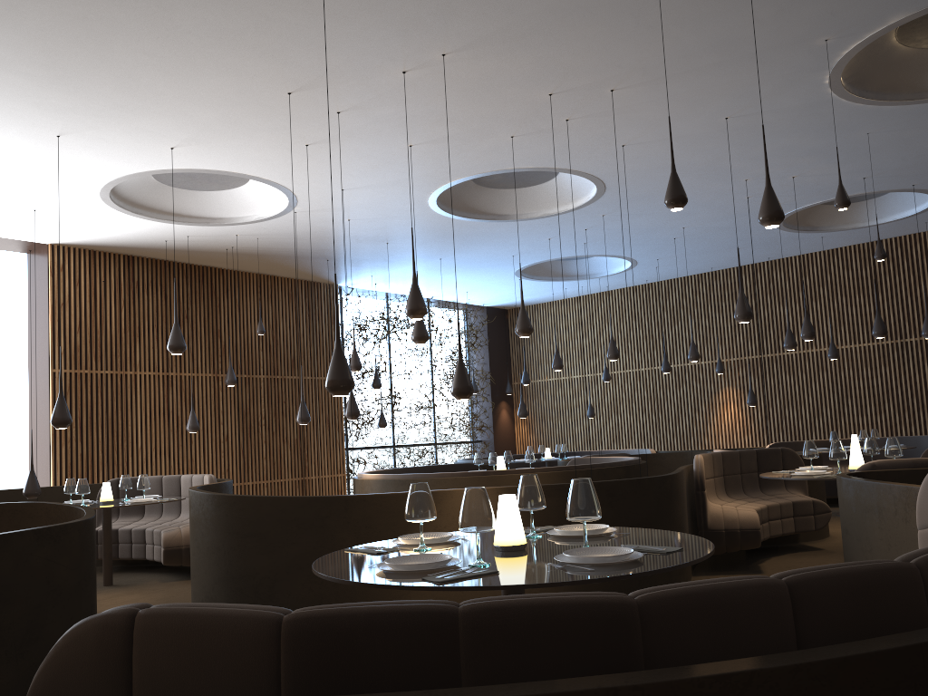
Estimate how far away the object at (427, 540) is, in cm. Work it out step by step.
Edge pixels: (397, 540), (459, 539)
Actual size ~ 29.4 cm
Size in pixels = sqrt((459 - 397)**2 + (540 - 539)**2) = 62 px
Focal length ~ 800 px
Depth = focal length * actual size / size in pixels = 800 * 29.4 / 62 = 379.4 cm
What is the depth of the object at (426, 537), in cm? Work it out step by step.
Edge pixels: (398, 540), (456, 536)
Actual size ~ 27.6 cm
Size in pixels = sqrt((456 - 398)**2 + (540 - 536)**2) = 58 px
Depth = focal length * actual size / size in pixels = 800 * 27.6 / 58 = 380.7 cm
